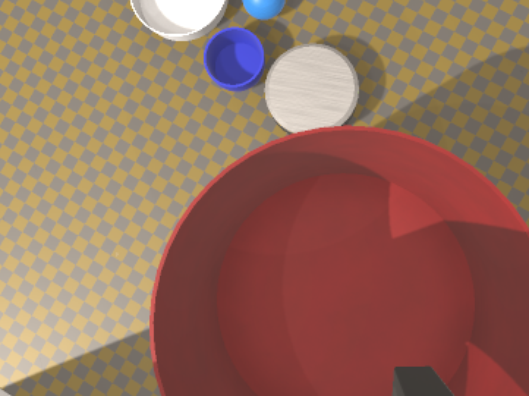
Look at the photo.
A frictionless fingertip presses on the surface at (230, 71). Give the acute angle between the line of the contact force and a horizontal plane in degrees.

90 degrees

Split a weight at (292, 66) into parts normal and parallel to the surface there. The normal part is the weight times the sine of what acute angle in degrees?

90 degrees

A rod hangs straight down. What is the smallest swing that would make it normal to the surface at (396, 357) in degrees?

0 degrees

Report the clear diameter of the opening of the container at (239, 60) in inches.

2 in

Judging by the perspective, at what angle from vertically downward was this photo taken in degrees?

7 degrees

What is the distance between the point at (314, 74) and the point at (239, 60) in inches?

3 in

